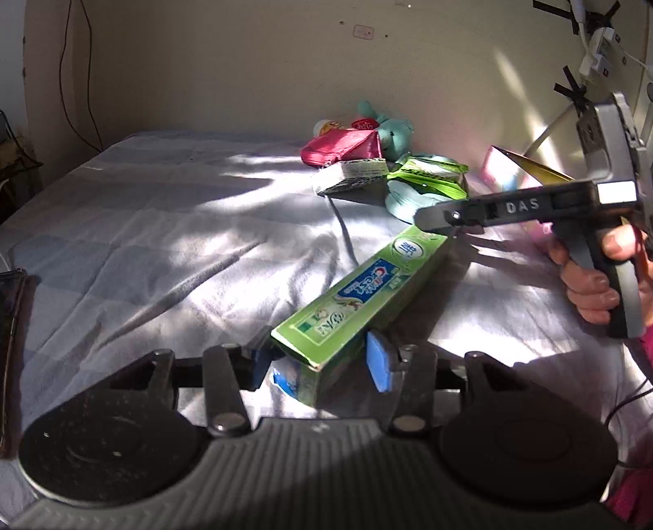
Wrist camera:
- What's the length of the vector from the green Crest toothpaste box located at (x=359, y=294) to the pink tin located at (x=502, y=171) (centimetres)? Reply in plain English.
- Somewhere around 45.2cm.
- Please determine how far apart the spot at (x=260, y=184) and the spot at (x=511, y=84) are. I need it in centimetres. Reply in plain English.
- roughly 51.8cm
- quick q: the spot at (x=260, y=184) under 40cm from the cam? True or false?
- True.
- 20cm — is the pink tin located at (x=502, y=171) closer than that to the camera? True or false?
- False.
